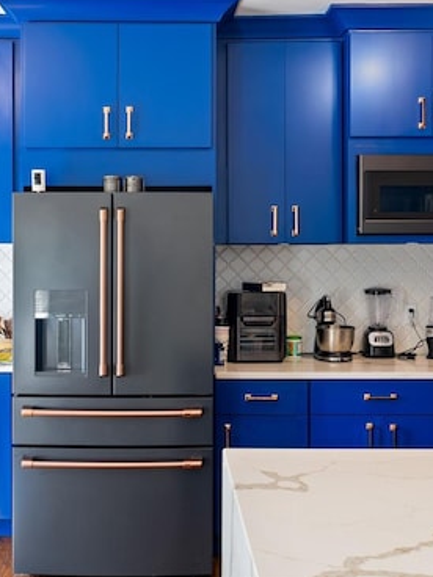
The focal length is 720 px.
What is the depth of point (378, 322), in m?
3.711
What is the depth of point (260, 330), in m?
3.510
